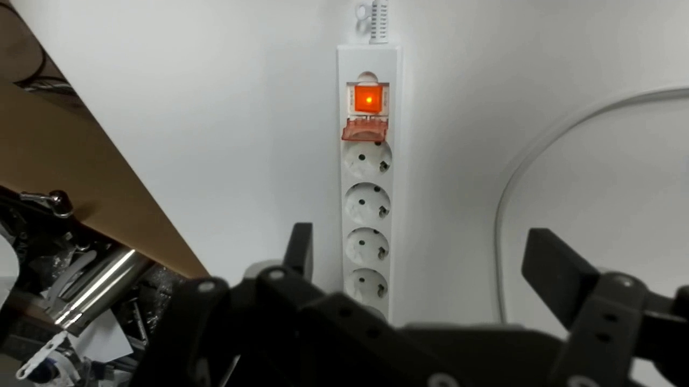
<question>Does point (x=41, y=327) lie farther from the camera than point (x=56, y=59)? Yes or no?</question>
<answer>Yes</answer>
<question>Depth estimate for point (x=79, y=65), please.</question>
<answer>~14.6 inches</answer>
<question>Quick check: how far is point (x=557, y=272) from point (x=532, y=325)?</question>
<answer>~12.5 inches</answer>
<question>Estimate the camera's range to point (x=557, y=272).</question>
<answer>~5.4 inches</answer>
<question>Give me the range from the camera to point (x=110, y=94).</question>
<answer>~14.9 inches</answer>
